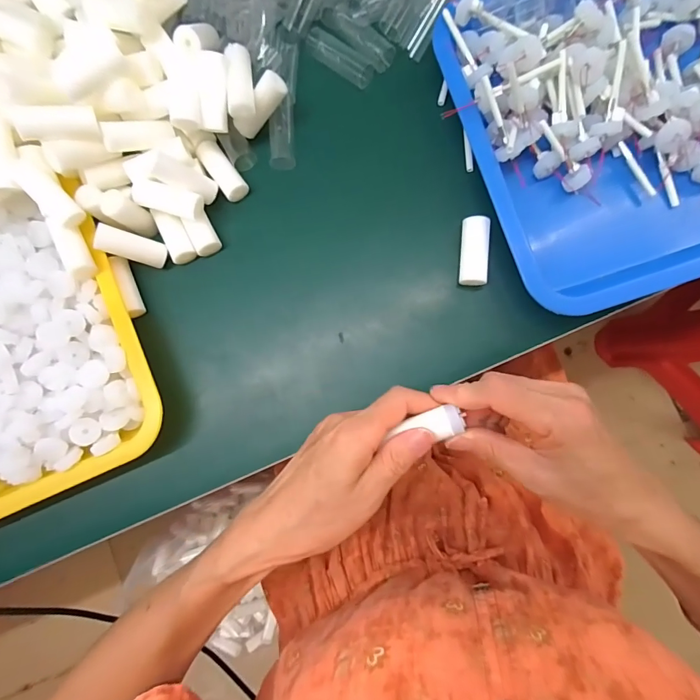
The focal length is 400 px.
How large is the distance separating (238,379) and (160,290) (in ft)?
0.34

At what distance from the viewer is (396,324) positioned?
319 mm

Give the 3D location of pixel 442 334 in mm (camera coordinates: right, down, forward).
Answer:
(75, -12, 320)

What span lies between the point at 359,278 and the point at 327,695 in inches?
10.96

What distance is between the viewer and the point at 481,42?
301mm

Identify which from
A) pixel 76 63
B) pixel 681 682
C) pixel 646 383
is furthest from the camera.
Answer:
pixel 646 383

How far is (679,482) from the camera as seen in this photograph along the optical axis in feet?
3.16

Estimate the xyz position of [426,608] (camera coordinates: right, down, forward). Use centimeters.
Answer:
(4.6, 15.4, 23.6)

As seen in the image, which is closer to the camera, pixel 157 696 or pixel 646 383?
pixel 157 696

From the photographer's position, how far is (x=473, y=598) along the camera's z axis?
0.24 m

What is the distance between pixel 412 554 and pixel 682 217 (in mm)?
349

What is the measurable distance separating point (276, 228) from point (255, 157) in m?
0.06

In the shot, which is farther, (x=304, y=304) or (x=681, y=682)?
(x=304, y=304)

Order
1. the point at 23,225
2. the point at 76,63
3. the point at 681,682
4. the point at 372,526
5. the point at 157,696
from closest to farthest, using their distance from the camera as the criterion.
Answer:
1. the point at 681,682
2. the point at 157,696
3. the point at 76,63
4. the point at 23,225
5. the point at 372,526

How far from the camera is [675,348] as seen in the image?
0.86 meters

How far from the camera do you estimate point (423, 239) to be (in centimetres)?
34.3

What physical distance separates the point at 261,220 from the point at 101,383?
7.19 inches

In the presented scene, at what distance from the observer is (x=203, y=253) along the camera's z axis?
1.085 feet

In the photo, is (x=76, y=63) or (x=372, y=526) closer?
(x=76, y=63)

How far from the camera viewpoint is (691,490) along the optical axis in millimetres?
961

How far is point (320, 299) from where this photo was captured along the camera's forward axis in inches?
13.36

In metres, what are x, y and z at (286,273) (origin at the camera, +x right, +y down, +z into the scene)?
(-0.055, -0.066, 0.342)

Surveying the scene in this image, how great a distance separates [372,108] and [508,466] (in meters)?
0.30
